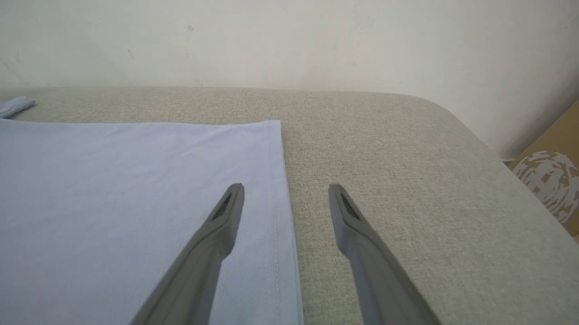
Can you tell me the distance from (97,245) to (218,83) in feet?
1.310

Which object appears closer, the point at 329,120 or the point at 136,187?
the point at 136,187

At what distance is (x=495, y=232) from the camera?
0.592 feet

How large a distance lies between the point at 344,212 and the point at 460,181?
198 millimetres

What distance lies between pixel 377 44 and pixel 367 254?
0.465 meters

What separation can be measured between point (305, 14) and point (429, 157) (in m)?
0.318

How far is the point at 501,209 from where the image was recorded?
0.200 m

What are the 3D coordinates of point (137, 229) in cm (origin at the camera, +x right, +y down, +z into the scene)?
(-10.5, 4.8, 15.4)

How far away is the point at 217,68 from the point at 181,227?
38.1 cm

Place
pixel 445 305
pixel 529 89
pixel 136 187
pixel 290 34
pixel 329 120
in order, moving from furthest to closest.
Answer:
1. pixel 529 89
2. pixel 290 34
3. pixel 329 120
4. pixel 136 187
5. pixel 445 305

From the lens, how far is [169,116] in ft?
0.850

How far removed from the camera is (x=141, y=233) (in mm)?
152

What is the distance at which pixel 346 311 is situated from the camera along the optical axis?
5.18 inches

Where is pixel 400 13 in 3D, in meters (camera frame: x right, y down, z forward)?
(0.200, -0.265, 0.390)

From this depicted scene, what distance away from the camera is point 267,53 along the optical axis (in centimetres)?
43.4

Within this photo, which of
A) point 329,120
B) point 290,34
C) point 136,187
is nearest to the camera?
point 136,187

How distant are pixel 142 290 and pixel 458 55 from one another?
0.612 meters

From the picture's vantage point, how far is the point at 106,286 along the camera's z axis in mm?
129

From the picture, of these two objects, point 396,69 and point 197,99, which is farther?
point 396,69

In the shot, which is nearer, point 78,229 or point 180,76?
point 78,229

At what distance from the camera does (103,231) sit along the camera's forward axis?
0.496 feet

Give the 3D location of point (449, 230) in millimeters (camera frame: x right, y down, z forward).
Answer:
(129, 56, 176)

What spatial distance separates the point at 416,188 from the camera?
0.204 meters
